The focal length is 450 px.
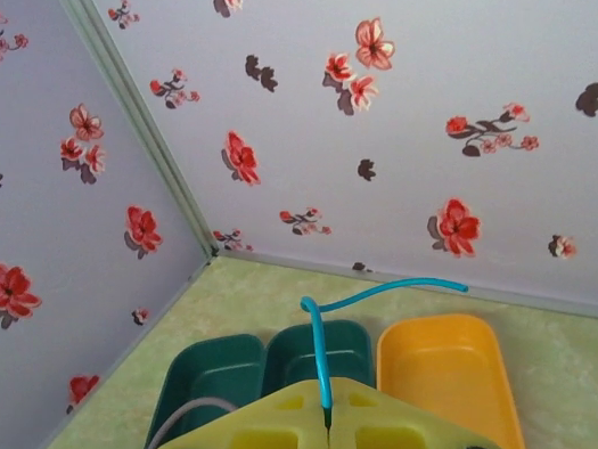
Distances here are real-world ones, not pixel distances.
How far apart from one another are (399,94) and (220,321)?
0.54 metres

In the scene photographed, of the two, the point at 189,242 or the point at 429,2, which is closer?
the point at 429,2

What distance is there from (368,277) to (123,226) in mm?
509

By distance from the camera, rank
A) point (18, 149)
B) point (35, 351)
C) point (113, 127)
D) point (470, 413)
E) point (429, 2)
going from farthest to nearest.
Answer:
point (113, 127)
point (35, 351)
point (18, 149)
point (470, 413)
point (429, 2)

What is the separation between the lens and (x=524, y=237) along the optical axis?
660 millimetres

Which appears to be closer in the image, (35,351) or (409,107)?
(409,107)

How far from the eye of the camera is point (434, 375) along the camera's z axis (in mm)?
636

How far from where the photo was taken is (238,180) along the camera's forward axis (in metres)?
0.92

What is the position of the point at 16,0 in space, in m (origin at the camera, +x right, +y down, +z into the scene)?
(-0.451, -0.358, 0.725)

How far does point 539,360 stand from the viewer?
1.998 feet

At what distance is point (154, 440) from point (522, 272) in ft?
2.02

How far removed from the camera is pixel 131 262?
3.111ft

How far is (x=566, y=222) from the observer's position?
2.002ft

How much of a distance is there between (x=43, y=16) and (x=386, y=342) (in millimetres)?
773

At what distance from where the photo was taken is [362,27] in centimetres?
59.0

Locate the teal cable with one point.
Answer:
(319, 348)

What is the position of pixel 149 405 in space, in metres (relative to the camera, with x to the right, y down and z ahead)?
(-0.254, 0.308, 0.760)

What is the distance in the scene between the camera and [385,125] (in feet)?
2.18
